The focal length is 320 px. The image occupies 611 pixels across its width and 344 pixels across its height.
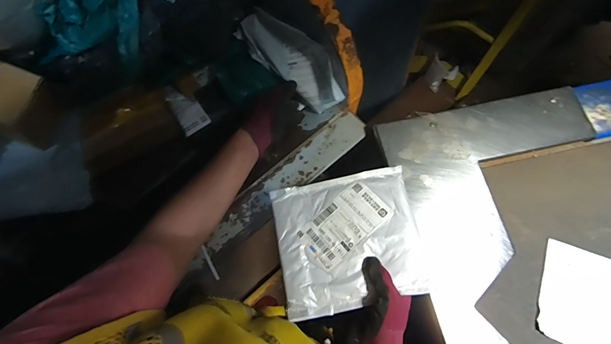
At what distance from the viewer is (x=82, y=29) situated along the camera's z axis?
1.431 feet

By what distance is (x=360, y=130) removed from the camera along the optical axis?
620 millimetres

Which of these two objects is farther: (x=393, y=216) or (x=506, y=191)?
(x=506, y=191)

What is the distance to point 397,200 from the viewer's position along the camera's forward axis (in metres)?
0.474

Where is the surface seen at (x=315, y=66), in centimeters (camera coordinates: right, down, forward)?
(2.0, -19.7, 60.8)

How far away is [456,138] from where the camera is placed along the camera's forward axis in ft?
1.892

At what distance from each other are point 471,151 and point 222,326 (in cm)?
48.7

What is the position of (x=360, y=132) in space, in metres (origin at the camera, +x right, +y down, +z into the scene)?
(0.106, -0.075, 0.618)

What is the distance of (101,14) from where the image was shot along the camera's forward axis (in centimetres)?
45.7

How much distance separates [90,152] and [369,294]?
1.783 feet

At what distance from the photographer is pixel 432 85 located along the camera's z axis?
1570 mm

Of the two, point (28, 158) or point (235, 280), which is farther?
point (235, 280)

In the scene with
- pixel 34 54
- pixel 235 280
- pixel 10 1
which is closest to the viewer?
pixel 10 1

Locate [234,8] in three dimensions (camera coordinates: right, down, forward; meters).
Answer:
(-0.112, -0.260, 0.514)

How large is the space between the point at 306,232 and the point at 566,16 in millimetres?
1578

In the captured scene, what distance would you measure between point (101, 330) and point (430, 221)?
0.464m

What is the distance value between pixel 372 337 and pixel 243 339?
17.2cm

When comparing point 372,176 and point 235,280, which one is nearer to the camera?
point 372,176

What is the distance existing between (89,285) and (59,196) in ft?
1.095

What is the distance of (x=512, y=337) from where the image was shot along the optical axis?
1.647 feet

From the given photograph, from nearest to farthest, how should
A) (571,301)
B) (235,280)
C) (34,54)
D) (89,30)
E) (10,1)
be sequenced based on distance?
(10,1) < (89,30) < (34,54) < (571,301) < (235,280)

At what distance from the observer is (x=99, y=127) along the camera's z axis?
614mm

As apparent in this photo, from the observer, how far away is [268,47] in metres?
0.624
